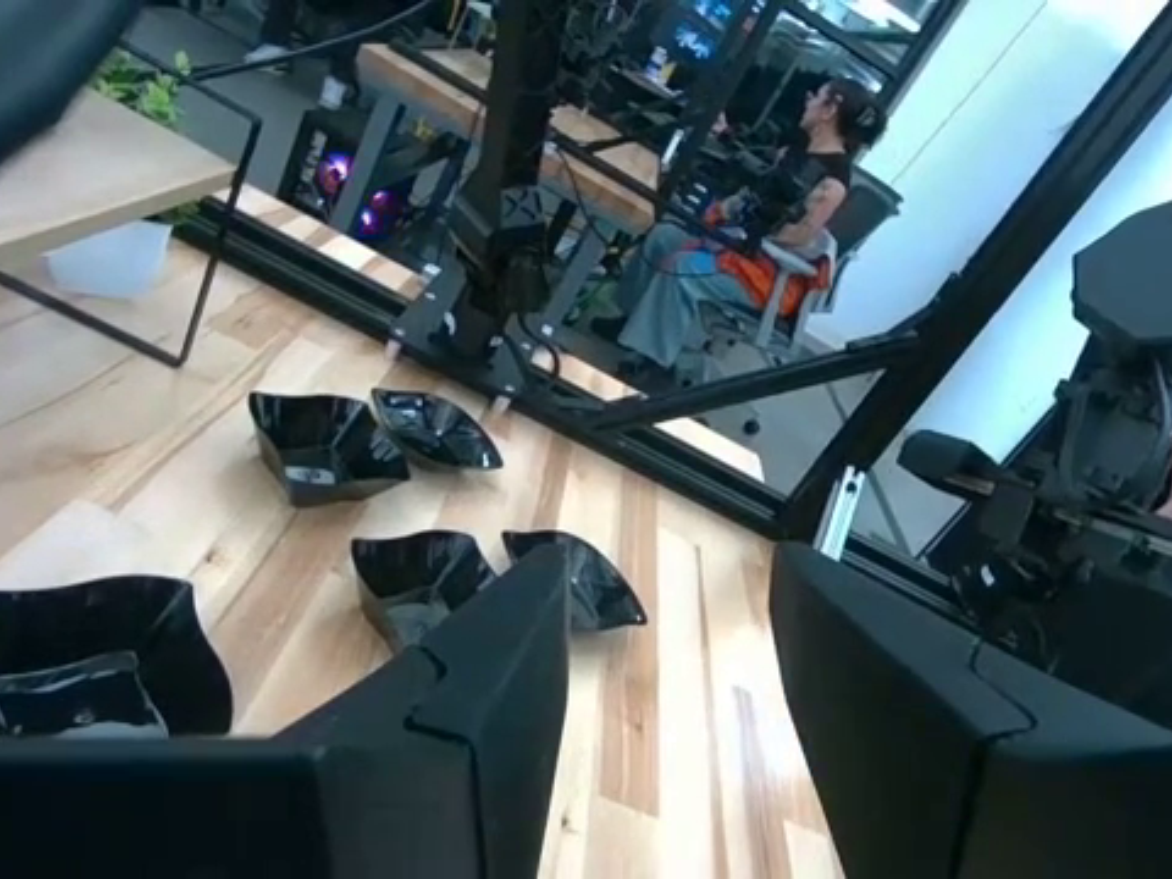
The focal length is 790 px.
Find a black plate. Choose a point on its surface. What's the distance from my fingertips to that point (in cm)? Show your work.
Where the fingertips would meet: pixel (676, 586), depth ≈ 11.0 cm
Black plate: pixel (330, 452), depth ≈ 53.0 cm
Forward = object depth − fingertip depth = 53.0 − 11.0 = 42.0 cm
Right of the fingertips ≈ -19.3 cm
Down from the fingertips ≈ -1.6 cm
Total distance = √(forward² + right² + down²) = √(42.0² + (-19.3)² + (-1.6)²) = 46.2 cm
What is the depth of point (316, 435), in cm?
52.7
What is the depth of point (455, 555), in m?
0.48
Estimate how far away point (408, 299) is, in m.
0.77
